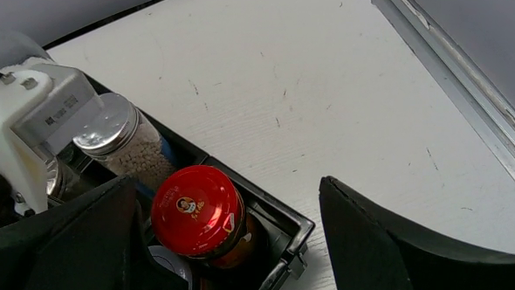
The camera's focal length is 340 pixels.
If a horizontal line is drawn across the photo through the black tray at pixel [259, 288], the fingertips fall above it.
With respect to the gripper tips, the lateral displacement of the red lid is 2.4 cm to the left.
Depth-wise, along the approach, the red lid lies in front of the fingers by 3.3 cm.
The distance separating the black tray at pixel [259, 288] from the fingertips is 15.0 cm.
